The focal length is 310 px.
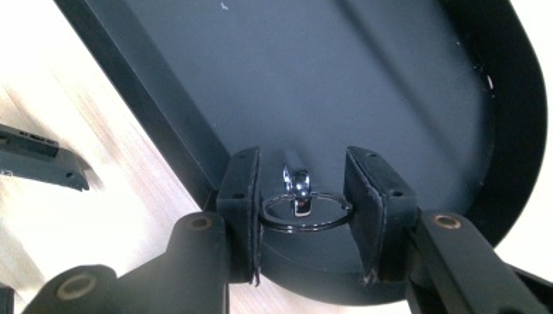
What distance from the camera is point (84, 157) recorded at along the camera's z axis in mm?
161

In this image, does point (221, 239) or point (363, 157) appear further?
point (363, 157)

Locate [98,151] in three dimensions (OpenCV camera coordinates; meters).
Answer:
(-0.093, -0.003, 0.161)

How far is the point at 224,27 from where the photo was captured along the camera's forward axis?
0.155 m

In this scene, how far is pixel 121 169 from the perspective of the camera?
16.2cm

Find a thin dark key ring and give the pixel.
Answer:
(277,222)

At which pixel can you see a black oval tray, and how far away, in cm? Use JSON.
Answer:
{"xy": [373, 70], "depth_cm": 15.8}

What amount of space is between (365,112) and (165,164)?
10.8 cm

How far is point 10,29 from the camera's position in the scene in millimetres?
154

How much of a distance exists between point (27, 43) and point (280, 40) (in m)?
0.128

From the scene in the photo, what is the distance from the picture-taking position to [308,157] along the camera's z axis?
0.162 metres

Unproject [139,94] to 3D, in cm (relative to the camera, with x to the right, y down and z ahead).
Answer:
(-7.0, -3.2, 15.7)

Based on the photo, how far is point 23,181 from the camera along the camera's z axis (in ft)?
0.531

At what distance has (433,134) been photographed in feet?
0.530

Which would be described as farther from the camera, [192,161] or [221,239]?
[192,161]

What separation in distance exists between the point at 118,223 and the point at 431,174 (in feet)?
0.556

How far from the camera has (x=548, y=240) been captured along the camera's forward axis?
171mm

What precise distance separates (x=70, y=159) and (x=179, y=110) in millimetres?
56

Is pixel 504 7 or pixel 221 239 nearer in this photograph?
pixel 221 239
